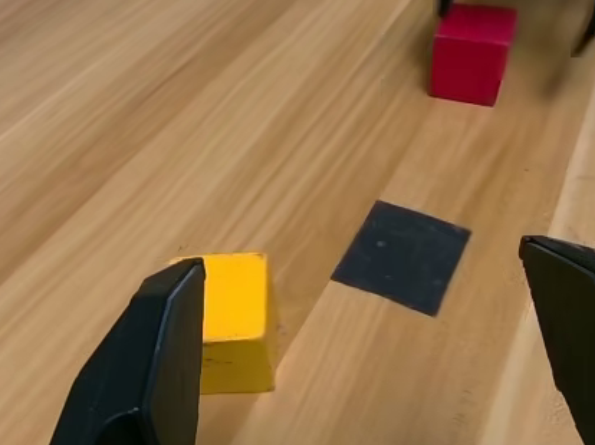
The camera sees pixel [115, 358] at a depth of 9 centimetres.
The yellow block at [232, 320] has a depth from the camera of 20 centimetres.
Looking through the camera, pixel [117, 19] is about 43 centimetres away.
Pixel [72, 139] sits 34 centimetres from the camera.
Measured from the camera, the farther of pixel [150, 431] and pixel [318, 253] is pixel [318, 253].
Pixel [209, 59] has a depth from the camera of 39 centimetres.
